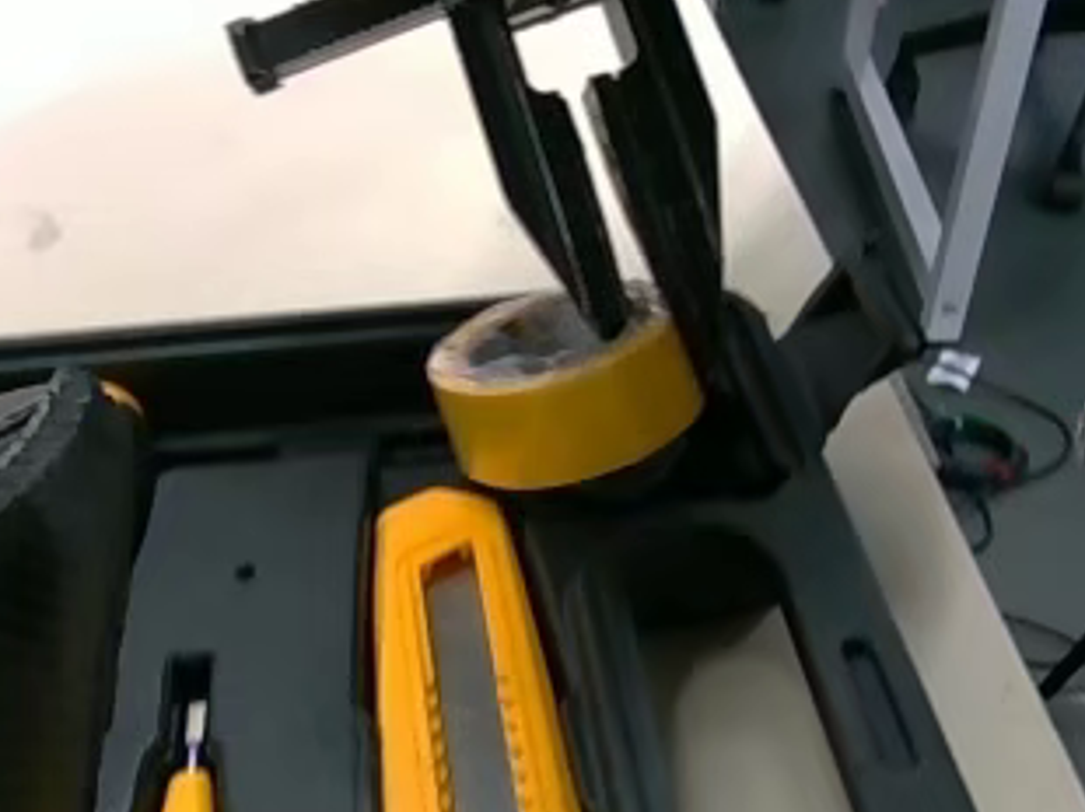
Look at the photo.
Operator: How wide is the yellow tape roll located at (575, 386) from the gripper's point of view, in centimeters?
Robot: 4.2
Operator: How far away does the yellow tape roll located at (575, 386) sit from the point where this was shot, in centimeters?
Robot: 22.9
